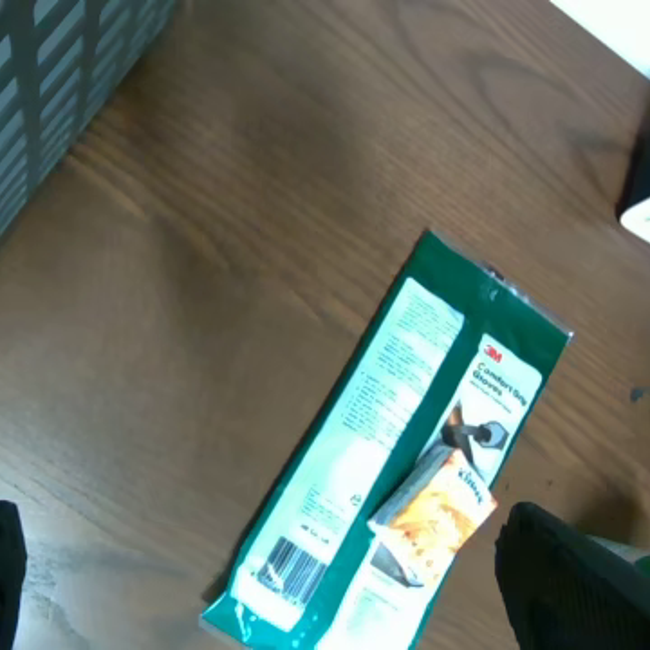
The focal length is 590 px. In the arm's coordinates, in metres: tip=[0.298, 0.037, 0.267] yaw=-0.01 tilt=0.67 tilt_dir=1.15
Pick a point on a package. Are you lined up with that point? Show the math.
Package: at (412, 452)
Spot straight below the gripper: (125, 444)
Error right in the image ≈ 0.186 m
Error up in the image ≈ -0.006 m
Image right, in the arm's axes = (cos(yaw), sin(yaw)) = (cos(-0.01), sin(-0.01)) = (1.000, -0.010)
Image up, in the arm's axes = (-sin(yaw), cos(yaw)) = (0.010, 1.000)
Move = error right × image right + error up × image up = 0.186 × (1.000, -0.010) + (-0.006) × (0.010, 1.000) = (0.186, -0.008) m
Goal = tip + move = (0.298, 0.037) + (0.186, -0.008) = (0.484, 0.029) m
Length of the move = √(0.186² + (-0.008)²) = 0.186 m
Lined up (within 0.02 m)? 0.186 ≥ 0.02, so no
